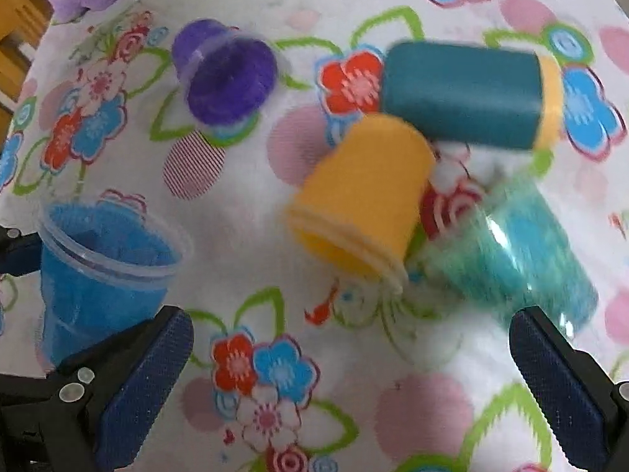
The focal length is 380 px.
(1) Would pushing the teal cup at pixel (514, 261) to the left, as seen from the camera, move it toward the orange cup at pixel (363, 192)?
Solution: yes
(2) If this photo were flipped vertically, top to bottom, would the teal cup at pixel (514, 261) be on the right or left side of the orange cup at pixel (363, 192)?
Solution: right
